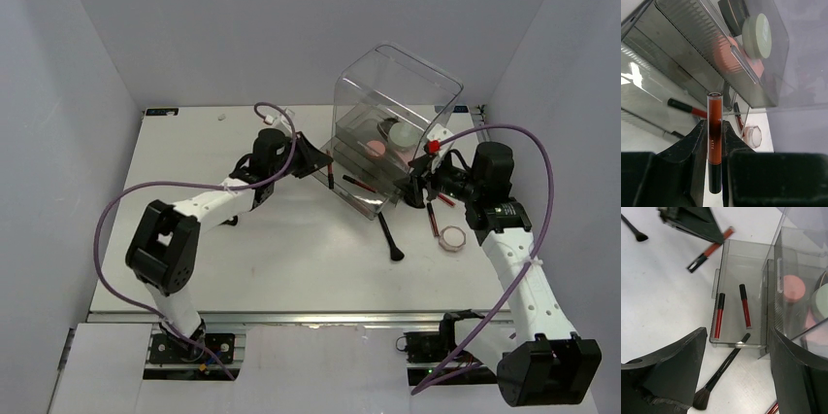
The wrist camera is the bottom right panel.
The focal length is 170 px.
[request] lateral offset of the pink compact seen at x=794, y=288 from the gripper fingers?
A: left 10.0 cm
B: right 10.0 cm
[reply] B
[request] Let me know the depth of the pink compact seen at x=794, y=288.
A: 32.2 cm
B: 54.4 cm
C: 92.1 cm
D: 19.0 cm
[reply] A
